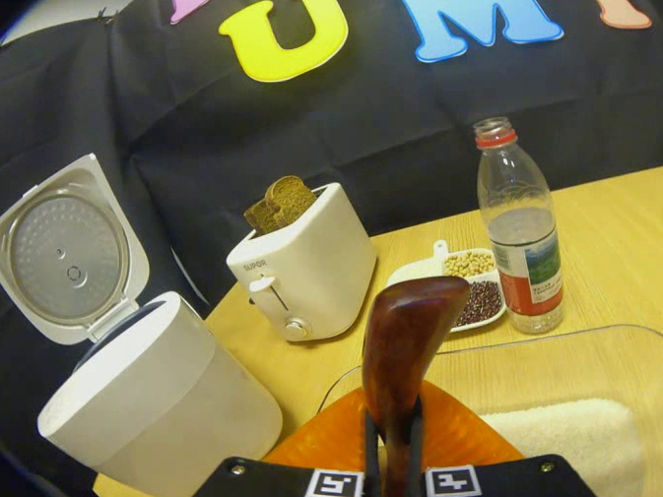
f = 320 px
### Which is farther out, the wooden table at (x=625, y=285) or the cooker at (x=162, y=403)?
The wooden table is deeper.

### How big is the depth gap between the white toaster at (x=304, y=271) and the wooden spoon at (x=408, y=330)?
Just about 11.3 in.

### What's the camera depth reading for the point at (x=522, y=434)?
6.3 in from the camera.

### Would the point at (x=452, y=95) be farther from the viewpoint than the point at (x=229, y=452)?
yes

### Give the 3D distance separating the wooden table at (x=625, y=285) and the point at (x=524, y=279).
Approximately 6.1 in.

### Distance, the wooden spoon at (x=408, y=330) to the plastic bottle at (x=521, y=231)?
Approximately 7.2 in.

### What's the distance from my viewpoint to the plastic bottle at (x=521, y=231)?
Roughly 8.3 in.

